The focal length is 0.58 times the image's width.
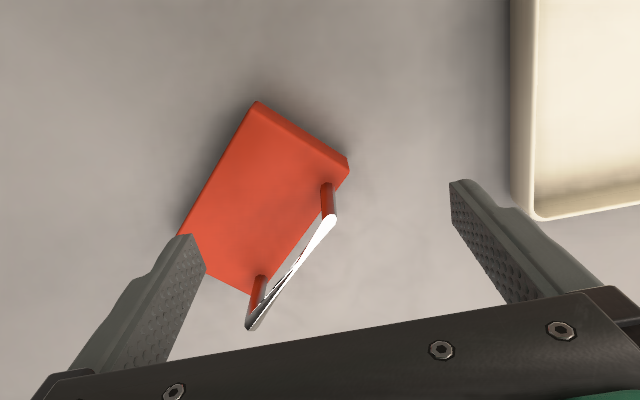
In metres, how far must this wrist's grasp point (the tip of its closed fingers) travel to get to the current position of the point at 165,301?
0.068

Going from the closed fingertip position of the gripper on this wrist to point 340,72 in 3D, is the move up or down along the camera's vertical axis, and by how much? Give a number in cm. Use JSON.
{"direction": "up", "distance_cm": 7.8}

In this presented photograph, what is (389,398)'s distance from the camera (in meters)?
0.061

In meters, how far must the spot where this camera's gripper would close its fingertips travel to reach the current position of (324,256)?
0.082

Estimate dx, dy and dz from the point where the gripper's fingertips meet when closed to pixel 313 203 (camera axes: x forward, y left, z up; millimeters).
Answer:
(38, 4, 10)

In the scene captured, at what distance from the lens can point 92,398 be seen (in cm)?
7.4

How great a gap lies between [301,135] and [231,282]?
3.84 inches

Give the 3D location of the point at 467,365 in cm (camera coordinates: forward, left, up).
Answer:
(6.3, -2.5, -2.8)

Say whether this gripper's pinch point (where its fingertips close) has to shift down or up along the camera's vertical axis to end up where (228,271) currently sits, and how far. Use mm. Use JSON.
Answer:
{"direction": "down", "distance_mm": 30}

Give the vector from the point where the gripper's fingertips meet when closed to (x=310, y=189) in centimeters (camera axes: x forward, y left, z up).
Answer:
(3.4, 0.6, 1.8)

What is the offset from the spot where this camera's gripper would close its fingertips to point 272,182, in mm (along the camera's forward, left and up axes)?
(32, 26, 21)

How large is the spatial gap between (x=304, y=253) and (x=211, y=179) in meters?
0.065

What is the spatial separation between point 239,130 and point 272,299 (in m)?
0.084

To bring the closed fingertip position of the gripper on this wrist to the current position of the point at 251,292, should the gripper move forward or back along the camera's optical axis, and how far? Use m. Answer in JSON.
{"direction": "forward", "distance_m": 0.044}

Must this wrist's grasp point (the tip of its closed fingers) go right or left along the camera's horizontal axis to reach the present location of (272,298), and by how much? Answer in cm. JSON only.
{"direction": "left", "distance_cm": 2.4}

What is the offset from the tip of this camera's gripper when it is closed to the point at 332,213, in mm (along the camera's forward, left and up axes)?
(1, -5, 6)

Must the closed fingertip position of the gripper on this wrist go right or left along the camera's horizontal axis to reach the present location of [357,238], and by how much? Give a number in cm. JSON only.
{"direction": "right", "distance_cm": 2.3}

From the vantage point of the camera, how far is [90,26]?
0.185m

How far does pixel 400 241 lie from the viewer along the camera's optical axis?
0.238m

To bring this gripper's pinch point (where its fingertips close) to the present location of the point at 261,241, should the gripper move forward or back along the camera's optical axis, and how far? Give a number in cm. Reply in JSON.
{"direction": "forward", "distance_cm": 4.7}
